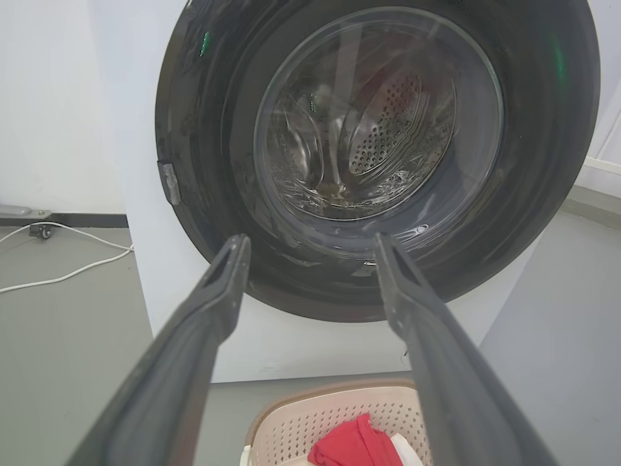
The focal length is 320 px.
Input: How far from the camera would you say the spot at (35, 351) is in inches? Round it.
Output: From the look of it, the spot at (35, 351) is 27 inches from the camera.
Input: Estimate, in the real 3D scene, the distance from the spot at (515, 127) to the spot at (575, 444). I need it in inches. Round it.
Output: The real-world distance between the spot at (515, 127) and the spot at (575, 444) is approximately 25 inches.
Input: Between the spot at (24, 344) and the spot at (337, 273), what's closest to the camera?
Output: Depth-wise, of the spot at (24, 344) and the spot at (337, 273), the nearer is the spot at (337, 273).
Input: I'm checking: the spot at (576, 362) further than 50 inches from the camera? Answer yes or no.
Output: No
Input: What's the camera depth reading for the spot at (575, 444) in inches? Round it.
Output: In this image, the depth of the spot at (575, 444) is roughly 23 inches.
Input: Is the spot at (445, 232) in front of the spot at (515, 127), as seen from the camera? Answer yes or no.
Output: No
